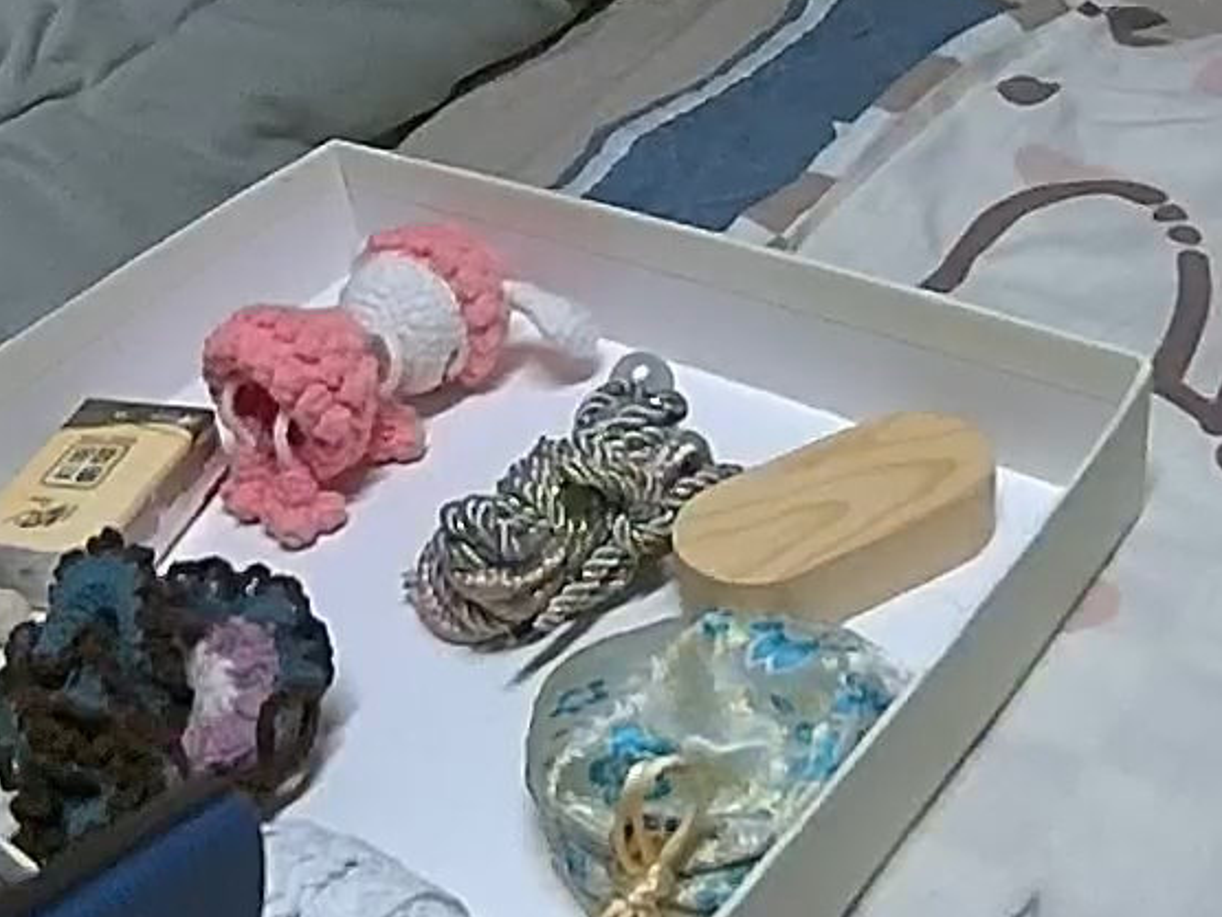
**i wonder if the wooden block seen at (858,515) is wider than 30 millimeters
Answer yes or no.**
yes

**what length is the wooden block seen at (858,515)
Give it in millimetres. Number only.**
89

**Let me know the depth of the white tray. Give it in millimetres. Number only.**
483

